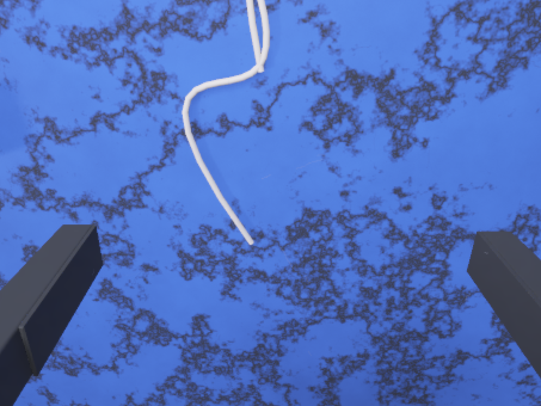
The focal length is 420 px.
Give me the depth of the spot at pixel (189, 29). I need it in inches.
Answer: approximately 11.3 inches
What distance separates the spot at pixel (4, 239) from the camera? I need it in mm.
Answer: approximately 386 millimeters
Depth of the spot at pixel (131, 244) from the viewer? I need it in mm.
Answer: approximately 383 millimeters
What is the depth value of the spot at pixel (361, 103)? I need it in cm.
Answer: approximately 31.0 centimeters
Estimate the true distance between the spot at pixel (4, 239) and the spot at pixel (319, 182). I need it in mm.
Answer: approximately 294 millimeters
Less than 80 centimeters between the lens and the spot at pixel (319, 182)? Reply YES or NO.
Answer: YES
